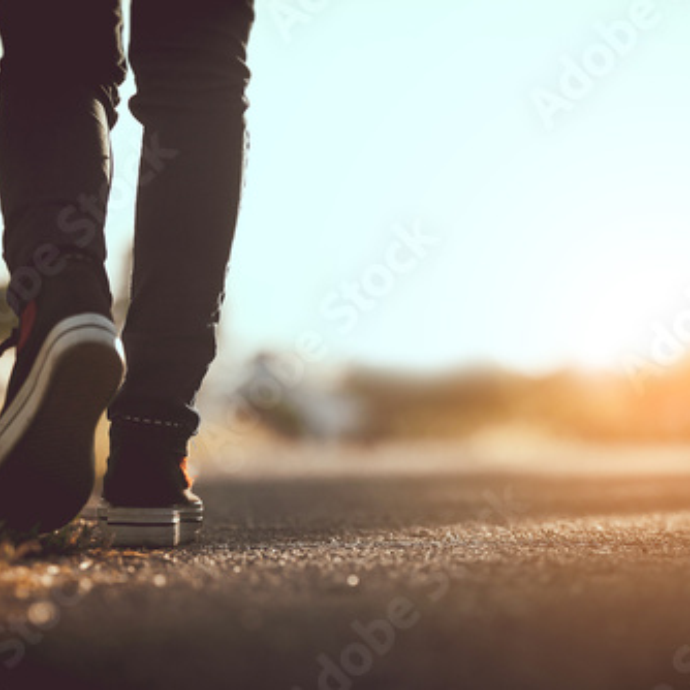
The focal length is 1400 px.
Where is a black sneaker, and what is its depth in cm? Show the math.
Location: (54, 403)
Edges: (25, 527), (83, 261)
Size in pixels = √((83 - 25)² + (527 - 261)²) = 272 px
Actual size ≈ 20.0 cm
Depth = focal length · actual size / size in pixels = 1400 · 20.0 / 272 = 102.9 cm
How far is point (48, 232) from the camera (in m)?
1.068
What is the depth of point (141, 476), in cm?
118.7
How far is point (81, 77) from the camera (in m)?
1.119
